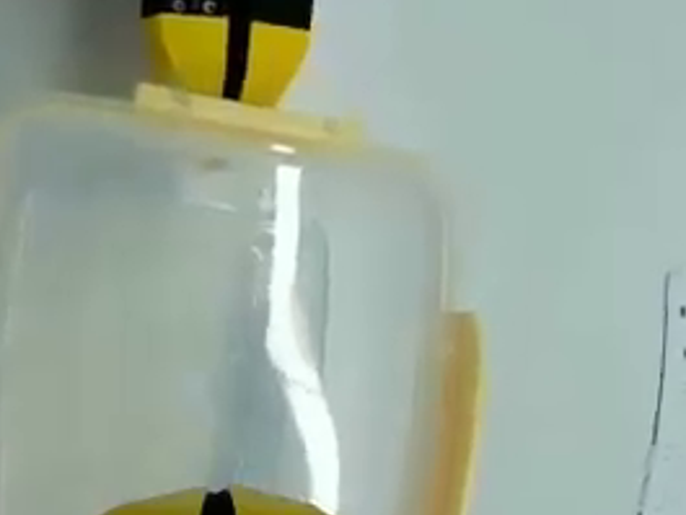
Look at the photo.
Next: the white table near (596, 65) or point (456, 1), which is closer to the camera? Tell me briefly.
It looks like point (456, 1) is nearer.
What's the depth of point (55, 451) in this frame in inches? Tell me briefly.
6.7 inches from the camera.
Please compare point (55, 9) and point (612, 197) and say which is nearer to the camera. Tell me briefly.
Point (55, 9) is nearer the lens.
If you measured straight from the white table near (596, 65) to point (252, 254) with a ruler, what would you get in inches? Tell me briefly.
11.7 inches
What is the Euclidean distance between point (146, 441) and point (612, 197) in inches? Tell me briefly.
Somewhere around 12.5 inches.
